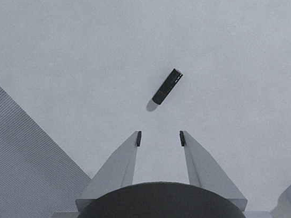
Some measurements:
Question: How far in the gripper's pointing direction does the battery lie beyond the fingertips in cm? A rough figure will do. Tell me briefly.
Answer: Around 12 cm to go.

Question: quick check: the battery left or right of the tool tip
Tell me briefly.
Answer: The answer is right.

